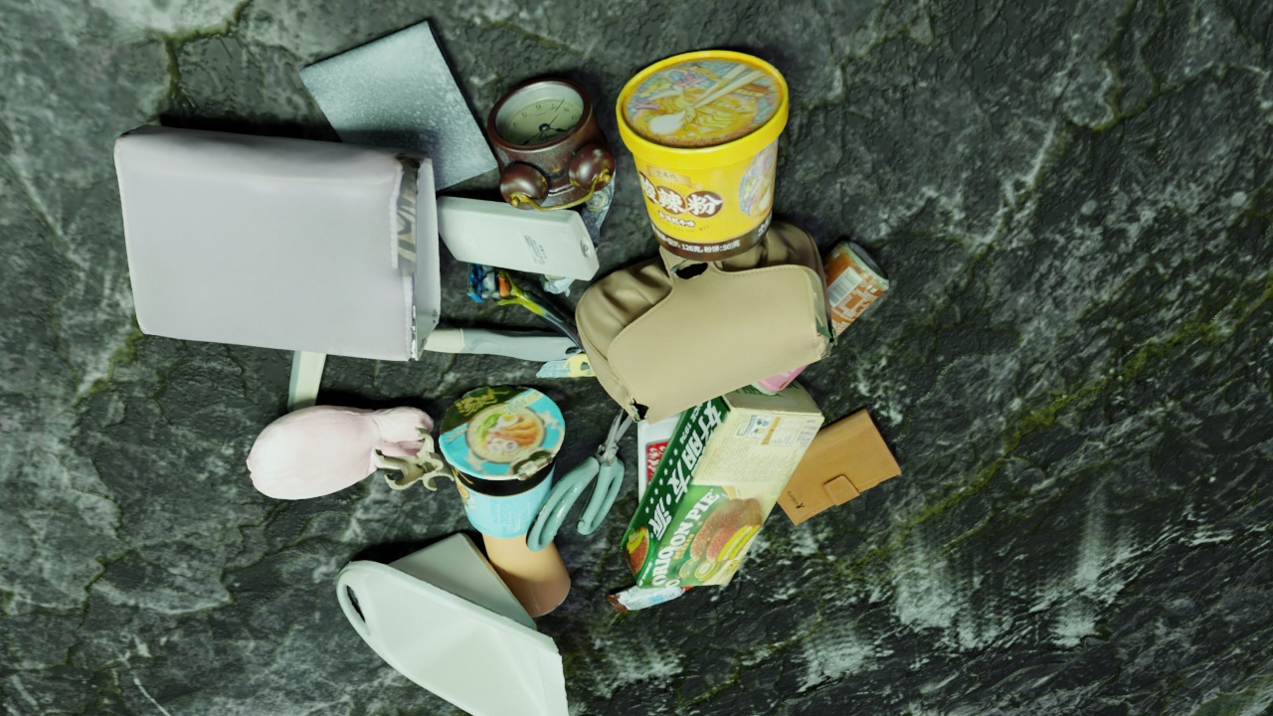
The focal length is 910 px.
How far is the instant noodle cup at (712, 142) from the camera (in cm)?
66.5
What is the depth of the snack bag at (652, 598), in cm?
105.5
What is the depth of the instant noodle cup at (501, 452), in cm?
84.2
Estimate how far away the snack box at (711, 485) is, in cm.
90.3
